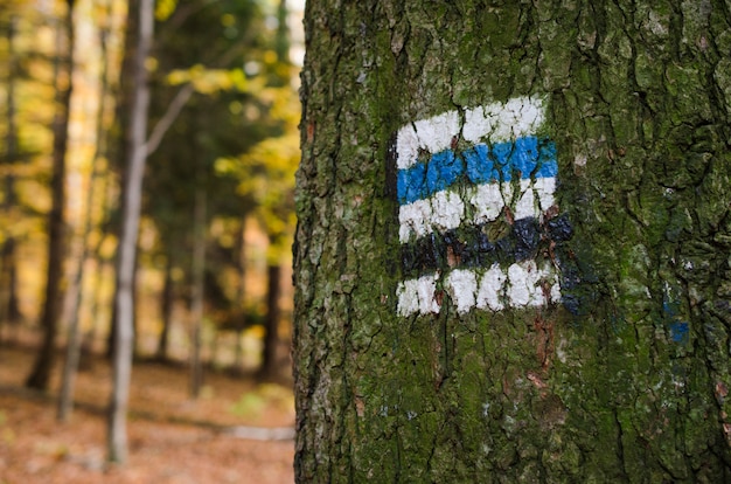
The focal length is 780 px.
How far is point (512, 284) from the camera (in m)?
0.595
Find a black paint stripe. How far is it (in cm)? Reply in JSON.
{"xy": [482, 246], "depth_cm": 60.7}
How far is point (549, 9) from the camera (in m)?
0.604
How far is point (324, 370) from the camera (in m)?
0.676
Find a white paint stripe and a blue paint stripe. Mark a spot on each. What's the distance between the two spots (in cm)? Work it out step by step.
White paint stripe: pixel (482, 289), depth ≈ 60.3 cm
Blue paint stripe: pixel (478, 167), depth ≈ 61.5 cm
Offset across the image ≈ 9.5 cm
Depth offset = 61.5 − 60.3 = 1.2 cm
Distance = √(offset across the image² + depth offset²) = √(9.5² + 1.2²) = 9.6 cm
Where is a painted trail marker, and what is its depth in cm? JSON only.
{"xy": [477, 209], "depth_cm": 61.1}
